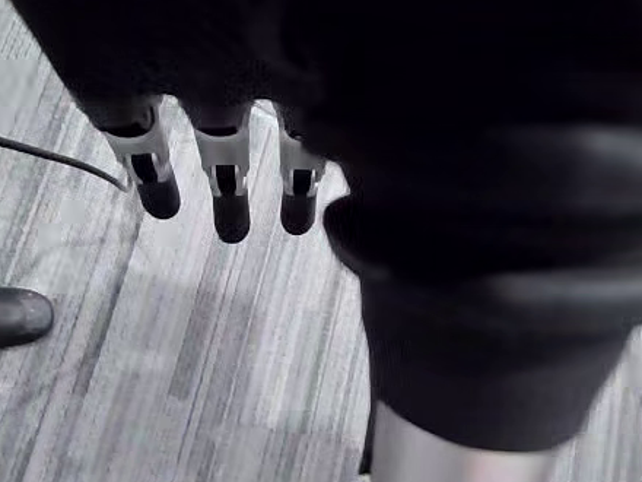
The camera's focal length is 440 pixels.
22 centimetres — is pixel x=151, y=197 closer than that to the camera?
Yes.
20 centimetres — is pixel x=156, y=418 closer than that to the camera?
No.
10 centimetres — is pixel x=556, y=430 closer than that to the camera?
Yes.
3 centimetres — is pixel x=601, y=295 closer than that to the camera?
No.
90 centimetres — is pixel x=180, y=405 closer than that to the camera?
Yes.
